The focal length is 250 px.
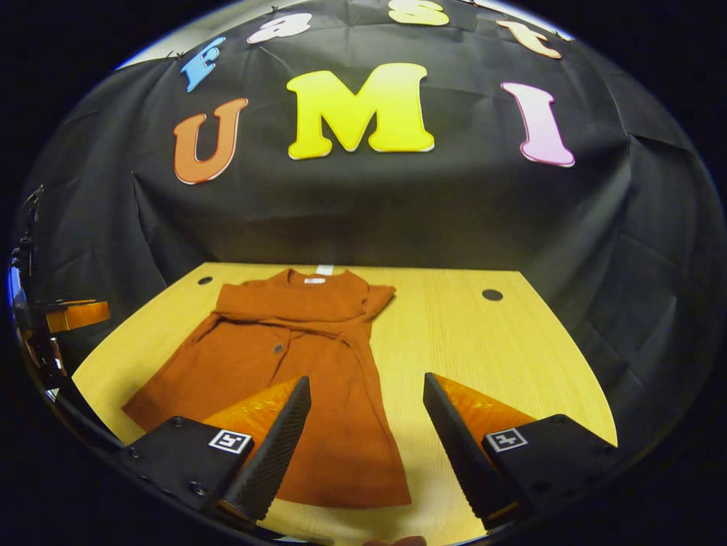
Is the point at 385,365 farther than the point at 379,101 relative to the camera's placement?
No

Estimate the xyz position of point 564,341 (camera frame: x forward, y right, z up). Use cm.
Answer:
(34.4, 40.5, -15.4)

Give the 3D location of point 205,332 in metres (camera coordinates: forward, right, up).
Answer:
(0.419, -0.333, -0.139)

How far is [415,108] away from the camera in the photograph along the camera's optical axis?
1.444ft

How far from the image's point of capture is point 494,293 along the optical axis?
559 millimetres

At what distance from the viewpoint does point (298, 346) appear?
404 mm

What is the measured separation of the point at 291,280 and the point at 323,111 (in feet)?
1.733

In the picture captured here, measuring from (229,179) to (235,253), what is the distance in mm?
297

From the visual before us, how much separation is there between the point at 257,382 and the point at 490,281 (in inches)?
24.54

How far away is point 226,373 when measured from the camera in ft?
1.073

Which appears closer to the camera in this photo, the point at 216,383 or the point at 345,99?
the point at 216,383

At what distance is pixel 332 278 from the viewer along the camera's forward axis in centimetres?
66.2

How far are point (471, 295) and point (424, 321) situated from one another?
0.563 feet

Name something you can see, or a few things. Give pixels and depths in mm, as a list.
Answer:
- table (503,356): 348 mm

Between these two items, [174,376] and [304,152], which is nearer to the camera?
[174,376]

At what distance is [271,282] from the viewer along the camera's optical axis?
2.110ft

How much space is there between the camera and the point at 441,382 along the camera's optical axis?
0.126 metres

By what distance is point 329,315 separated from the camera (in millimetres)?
484
